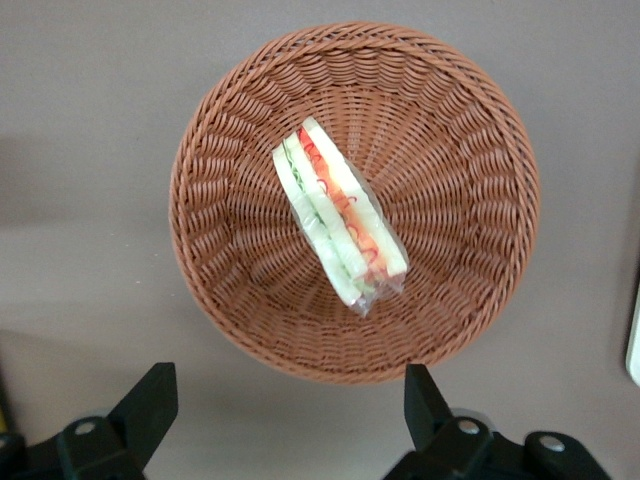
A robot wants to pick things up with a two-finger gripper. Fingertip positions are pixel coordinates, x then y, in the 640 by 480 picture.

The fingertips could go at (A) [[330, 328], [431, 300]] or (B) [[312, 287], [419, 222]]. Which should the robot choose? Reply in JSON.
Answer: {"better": "B", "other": "slips"}

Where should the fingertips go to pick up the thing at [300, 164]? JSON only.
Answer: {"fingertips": [[310, 271], [416, 241]]}

